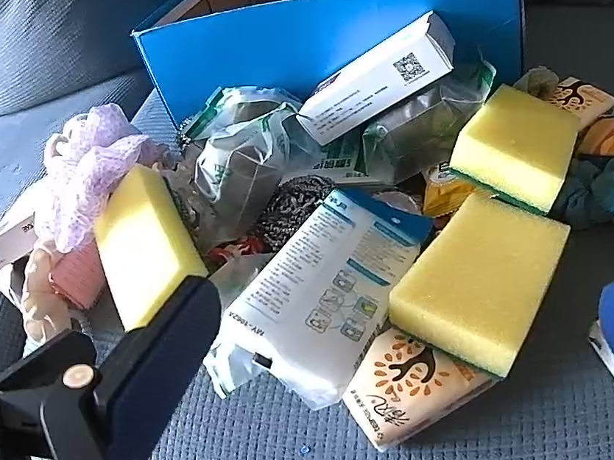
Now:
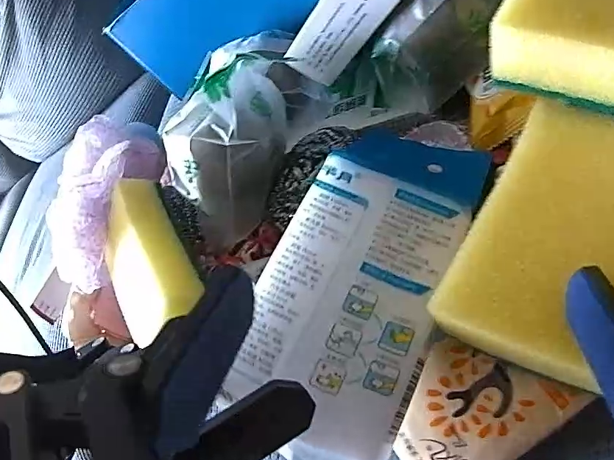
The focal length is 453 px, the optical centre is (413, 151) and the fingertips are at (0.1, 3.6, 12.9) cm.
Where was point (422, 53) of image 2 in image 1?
[400, 142]
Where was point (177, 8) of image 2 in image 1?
[205, 43]
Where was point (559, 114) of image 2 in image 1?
[485, 201]
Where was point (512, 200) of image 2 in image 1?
[448, 245]
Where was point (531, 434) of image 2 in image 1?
[446, 397]
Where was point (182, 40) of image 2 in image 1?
[202, 69]
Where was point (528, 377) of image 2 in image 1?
[447, 358]
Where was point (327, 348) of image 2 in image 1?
[320, 304]
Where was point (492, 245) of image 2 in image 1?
[435, 265]
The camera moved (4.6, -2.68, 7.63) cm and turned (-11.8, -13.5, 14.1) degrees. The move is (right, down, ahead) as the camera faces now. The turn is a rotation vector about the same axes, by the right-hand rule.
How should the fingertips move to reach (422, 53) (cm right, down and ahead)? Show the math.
In image 1: (400, 142)
Lens distortion: small
Without the rotation = (400, 142) rotated by (11.8, 13.5, -14.1) degrees = (495, 36)
Parallax in x = 495 - 422 = 73 px
Pixels from centre = 495 - 413 = 82 px
Depth = (focal length × move right - pixels from centre × move ahead) / parallax = (453 × 4.6 - 82 × 7.63) / 73 = (2083.8 - 625.66) / 73 = 1458.14 / 73 = 20.0 cm
Right of the camera = (x - centre x) × depth / focal length = (422 - 413) × 20.0 / 453 = 0.4 cm
Down from the camera = (y - centre y) × depth / focal length = (53 - 151) × 20.0 / 453 = -4.3 cm
Offset = (right, down, depth) - fingertips = (0.4, -4.3, 20.0) - (0.1, 3.6, 12.9) = (0.3, -7.9, 7.1) cm
Is that point where the fingertips would close? no
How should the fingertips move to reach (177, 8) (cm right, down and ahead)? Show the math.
In image 1: (205, 43)
Lens distortion: too large to triangulate
Depth by eye ≈ 25.5 cm
Right of the camera ≈ -15.4 cm
Down from the camera ≈ -9.3 cm
Offset = (right, down, depth) - fingertips = (-15.4, -9.3, 25.5) - (0.1, 3.6, 12.9) = (-15.5, -12.9, 12.6) cm
Is that point where the fingertips would close? no
